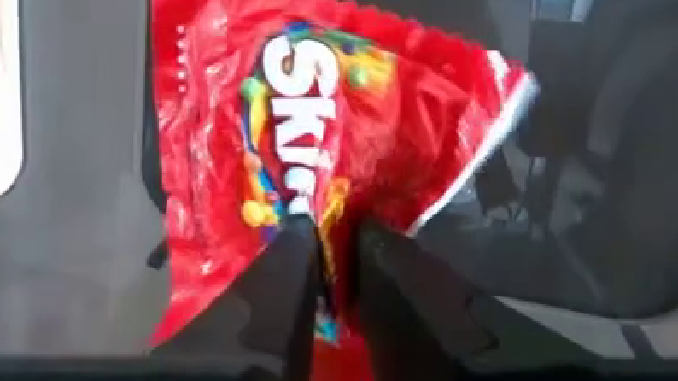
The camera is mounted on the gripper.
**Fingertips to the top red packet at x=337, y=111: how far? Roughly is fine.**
0.03 meters

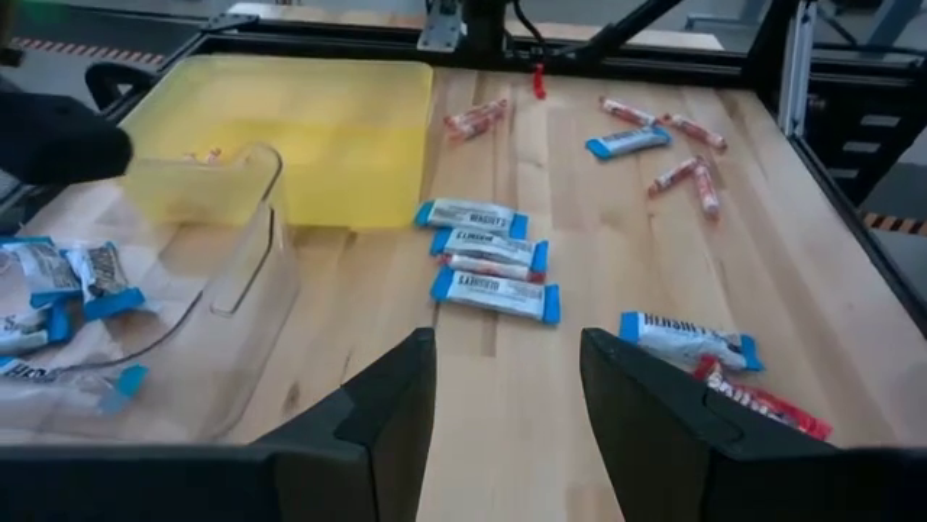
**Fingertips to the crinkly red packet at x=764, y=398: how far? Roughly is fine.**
0.27 meters

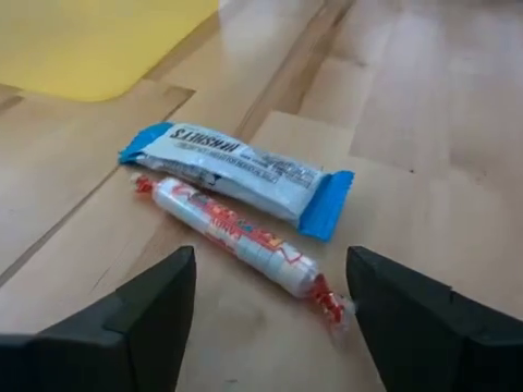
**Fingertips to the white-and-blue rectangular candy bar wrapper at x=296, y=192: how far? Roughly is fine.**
0.03 meters

